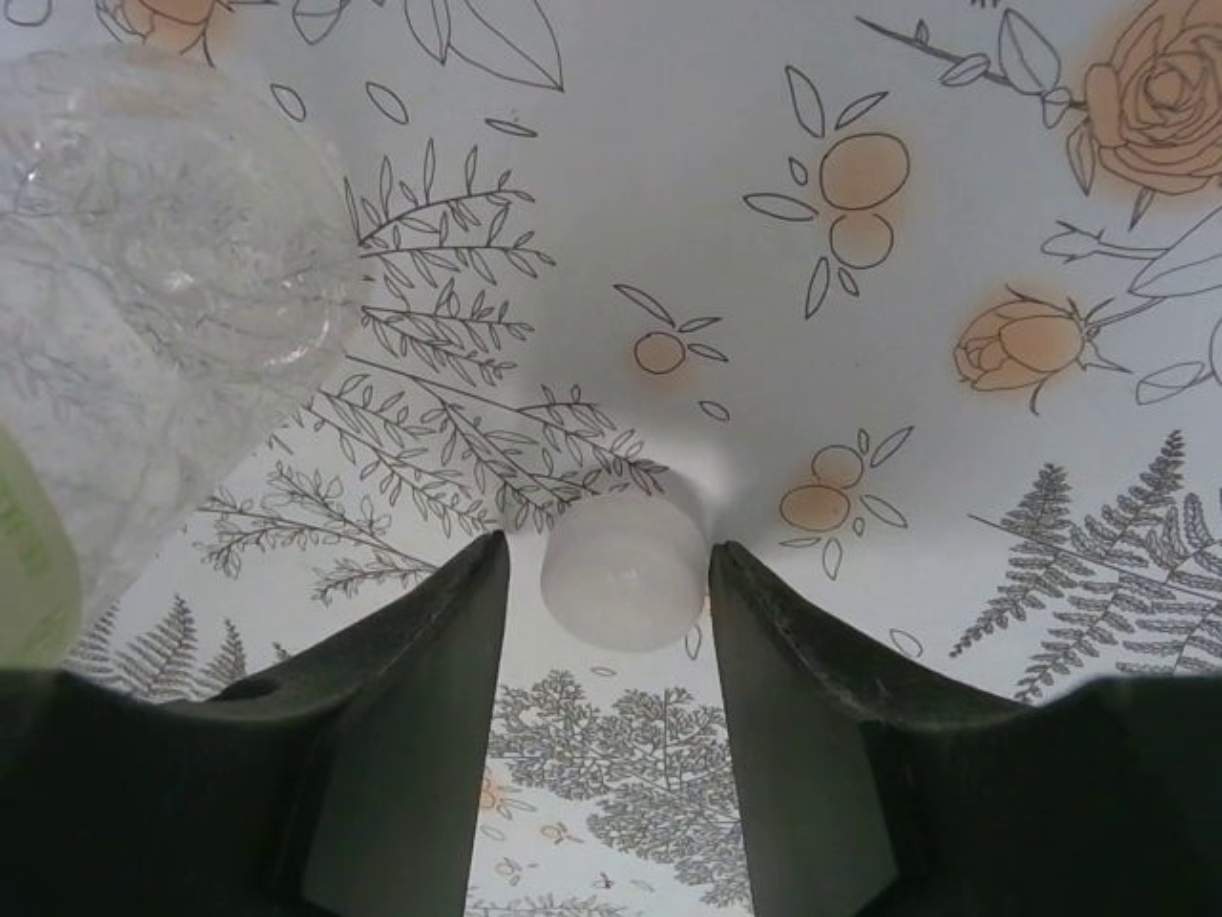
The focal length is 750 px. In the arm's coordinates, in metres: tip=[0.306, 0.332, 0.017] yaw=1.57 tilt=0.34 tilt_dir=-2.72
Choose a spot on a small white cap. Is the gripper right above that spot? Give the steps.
Small white cap: at (625, 566)
Where the gripper would land: (605, 552)
Gap right in the image ≈ 0.005 m
Gap up in the image ≈ 0.006 m
Image right, in the arm's axes = (cos(yaw), sin(yaw)) = (cos(1.57), sin(1.57)) = (0.001, 1.000)
Image up, in the arm's axes = (-sin(yaw), cos(yaw)) = (-1.000, 0.001)
Move = gap right · image right + gap up · image up = 0.005 · (0.001, 1.000) + 0.006 · (-1.000, 0.001) = (-0.006, 0.005) m
Goal = tip + move = (0.306, 0.332) + (-0.006, 0.005) = (0.300, 0.337) m
Length of the move = √((-0.006)² + 0.005²) = 0.008 m
Lined up (within 0.02 m)? 0.008 < 0.02, so yes
